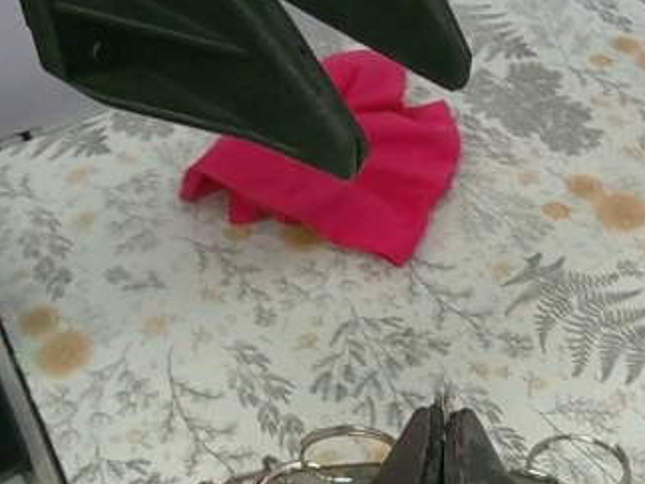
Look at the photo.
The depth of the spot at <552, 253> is 23.9 inches.
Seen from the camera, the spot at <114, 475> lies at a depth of 20.7 inches.
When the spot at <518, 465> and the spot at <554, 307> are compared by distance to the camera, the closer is the spot at <518, 465>.
